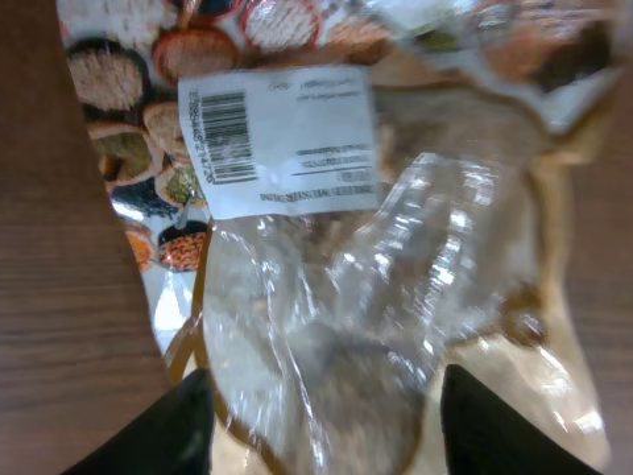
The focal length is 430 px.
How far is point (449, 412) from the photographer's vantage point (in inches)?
3.50

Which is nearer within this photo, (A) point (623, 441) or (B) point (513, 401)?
(B) point (513, 401)

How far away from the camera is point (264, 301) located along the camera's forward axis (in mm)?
133

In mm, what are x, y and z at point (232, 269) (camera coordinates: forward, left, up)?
(131, 25, -10)

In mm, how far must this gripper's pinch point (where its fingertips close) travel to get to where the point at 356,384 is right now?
54

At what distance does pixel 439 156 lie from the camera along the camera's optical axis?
0.463 feet

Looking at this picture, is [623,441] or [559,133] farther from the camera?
[623,441]

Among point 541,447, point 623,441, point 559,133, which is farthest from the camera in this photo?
point 623,441

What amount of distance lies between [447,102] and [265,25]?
62 millimetres

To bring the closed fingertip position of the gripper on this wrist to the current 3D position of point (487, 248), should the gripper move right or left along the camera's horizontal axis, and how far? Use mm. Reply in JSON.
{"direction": "right", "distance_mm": 59}

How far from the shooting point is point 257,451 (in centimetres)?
14.3

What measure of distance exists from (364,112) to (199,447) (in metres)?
0.096

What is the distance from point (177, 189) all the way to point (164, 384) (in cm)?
6.4

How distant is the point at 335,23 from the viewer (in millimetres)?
126

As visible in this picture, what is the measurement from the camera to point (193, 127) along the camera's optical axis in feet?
0.393

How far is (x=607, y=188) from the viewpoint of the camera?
0.171 meters

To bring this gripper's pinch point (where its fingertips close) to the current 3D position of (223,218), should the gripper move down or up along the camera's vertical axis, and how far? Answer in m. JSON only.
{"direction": "up", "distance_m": 0.040}

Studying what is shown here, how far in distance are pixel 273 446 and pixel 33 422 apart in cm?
7.4

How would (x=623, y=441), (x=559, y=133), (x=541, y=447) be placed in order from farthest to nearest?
1. (x=623, y=441)
2. (x=559, y=133)
3. (x=541, y=447)

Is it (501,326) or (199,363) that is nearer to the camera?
(199,363)

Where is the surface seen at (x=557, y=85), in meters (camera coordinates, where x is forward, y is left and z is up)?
(0.148, -0.085, 0.054)

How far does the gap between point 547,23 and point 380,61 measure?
0.207 feet

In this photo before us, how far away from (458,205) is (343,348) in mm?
62

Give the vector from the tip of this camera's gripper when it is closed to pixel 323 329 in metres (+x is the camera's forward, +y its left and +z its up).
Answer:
(0.043, 0.000, 0.004)

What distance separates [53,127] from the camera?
119mm

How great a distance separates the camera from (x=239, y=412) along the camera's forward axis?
0.139m

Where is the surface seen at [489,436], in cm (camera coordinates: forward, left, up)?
(6.7, -2.8, -3.2)
